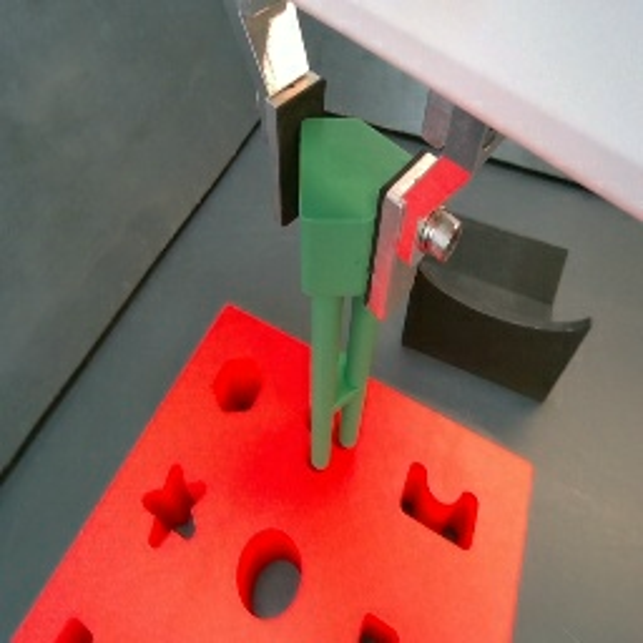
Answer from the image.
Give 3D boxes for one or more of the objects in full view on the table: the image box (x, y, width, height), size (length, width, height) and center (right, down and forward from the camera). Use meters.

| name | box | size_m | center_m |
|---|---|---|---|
| black curved plastic block | [402, 219, 188, 183] | [0.117, 0.105, 0.064] | [0.141, -0.023, 0.331] |

